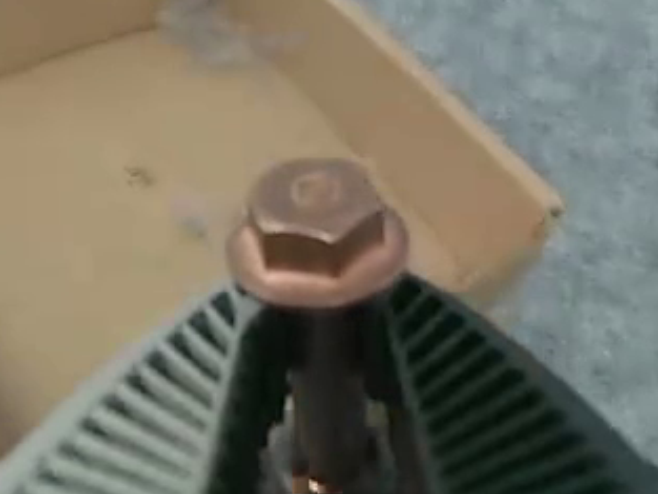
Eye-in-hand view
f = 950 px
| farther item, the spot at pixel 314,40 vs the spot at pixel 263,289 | the spot at pixel 314,40 |
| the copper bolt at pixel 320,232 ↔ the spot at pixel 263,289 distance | 1.2 cm |
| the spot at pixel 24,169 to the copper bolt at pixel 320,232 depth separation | 17.8 cm |
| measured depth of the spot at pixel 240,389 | 10.3 cm |
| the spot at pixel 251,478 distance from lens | 10.1 cm |
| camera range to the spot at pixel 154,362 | 10.7 cm |
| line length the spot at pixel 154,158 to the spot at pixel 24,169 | 3.6 cm |
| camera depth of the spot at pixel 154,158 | 29.1 cm |
